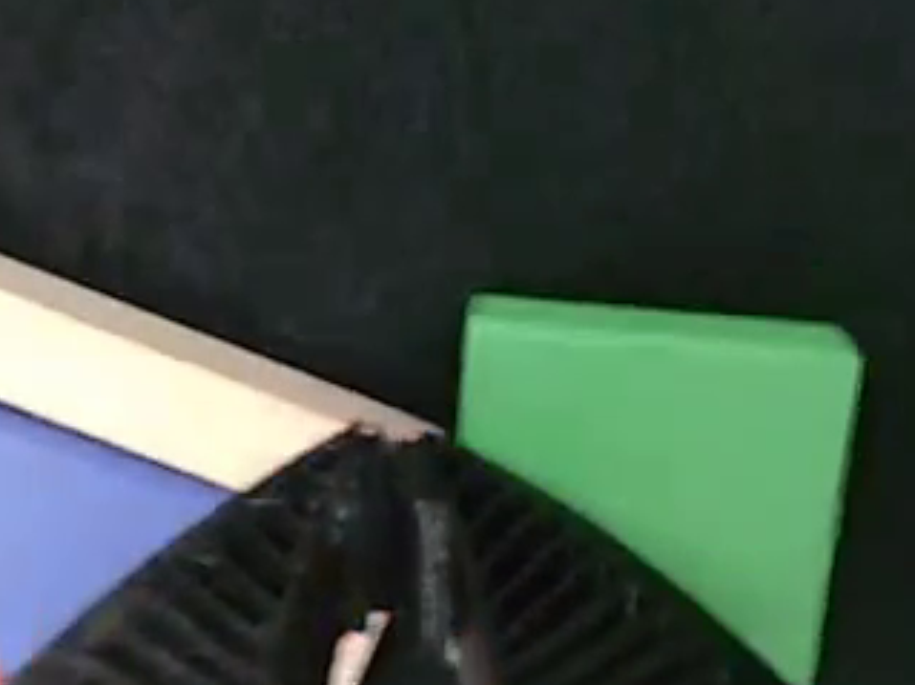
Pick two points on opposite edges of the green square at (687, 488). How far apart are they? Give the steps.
Real span ≈ 3.1 cm
Endpoints: (492, 460), (839, 511)
Span in the image = √((839 − 492)² + (511 − 460)²) = 351 px
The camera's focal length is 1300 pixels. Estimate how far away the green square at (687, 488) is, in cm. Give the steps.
Distance from the camera = focal length × real span / span in the image = 1300 × 3.1 / 351 = 11.5 cm
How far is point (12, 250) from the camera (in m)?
0.124
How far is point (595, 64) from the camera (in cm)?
12.0
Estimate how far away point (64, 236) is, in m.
0.124
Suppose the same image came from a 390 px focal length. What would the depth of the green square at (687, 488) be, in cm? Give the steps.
Distance from the camera = focal length × real span / span in the image = 390 × 3.1 / 351 = 3.4 cm
